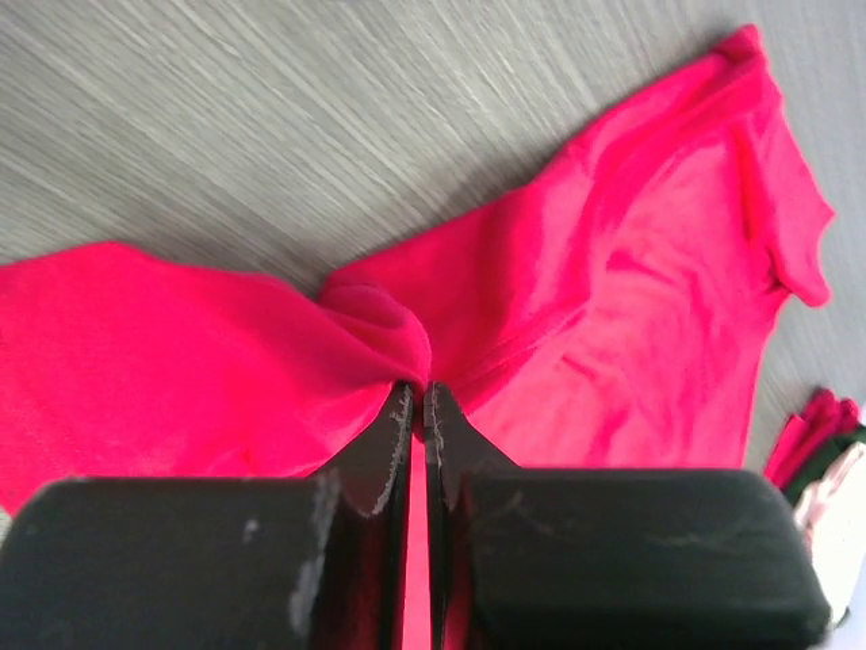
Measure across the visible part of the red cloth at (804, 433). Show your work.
Real span ~ 4.4 cm
Endpoints: (790, 418), (818, 447)
Apparent span = sqrt((818 - 790)**2 + (447 - 418)**2) = 40 px
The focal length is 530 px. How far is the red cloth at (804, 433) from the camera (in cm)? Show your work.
Depth = focal length * real span / apparent span = 530 * 4.4 / 40 = 58.3 cm
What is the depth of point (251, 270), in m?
0.189
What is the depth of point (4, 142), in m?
0.141
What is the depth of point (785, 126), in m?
0.370
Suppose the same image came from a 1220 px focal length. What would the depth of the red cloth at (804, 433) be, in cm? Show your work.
Depth = focal length * real span / apparent span = 1220 * 4.4 / 40 = 134.2 cm
